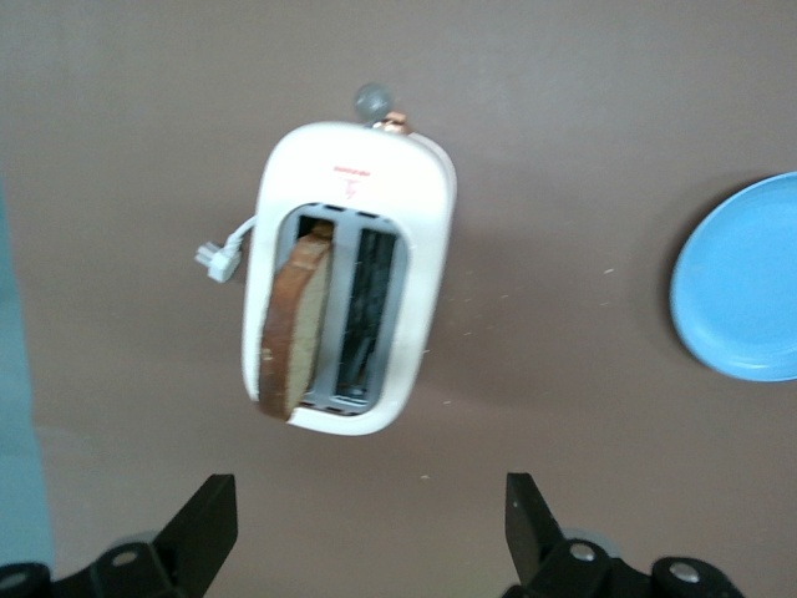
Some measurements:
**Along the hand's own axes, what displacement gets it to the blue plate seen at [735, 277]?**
Right 0.325 m / up 0.062 m / forward 0.297 m.

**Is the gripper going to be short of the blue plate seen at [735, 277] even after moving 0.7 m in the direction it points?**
Nope.

